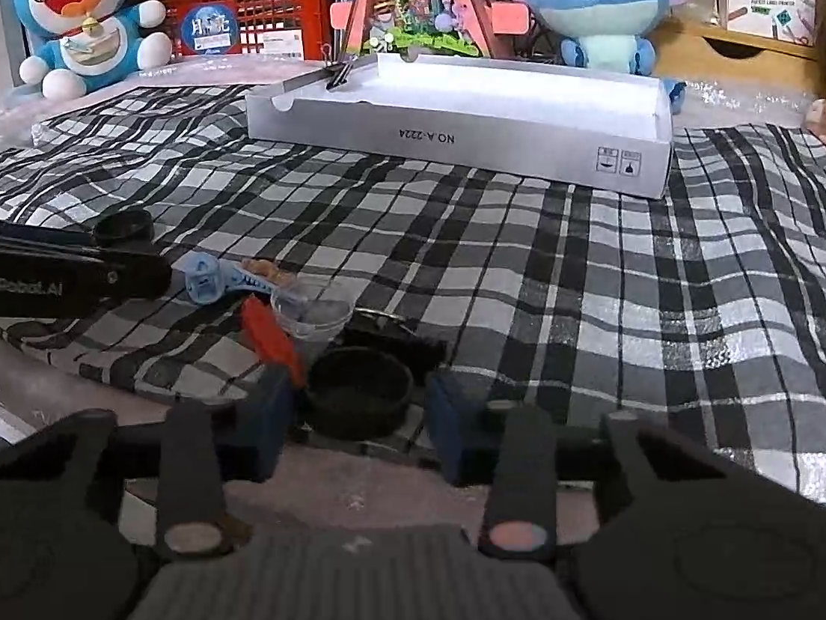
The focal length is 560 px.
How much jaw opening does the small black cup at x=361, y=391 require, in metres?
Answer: About 0.03 metres.
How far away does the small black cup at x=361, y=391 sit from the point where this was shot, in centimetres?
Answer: About 15 centimetres.
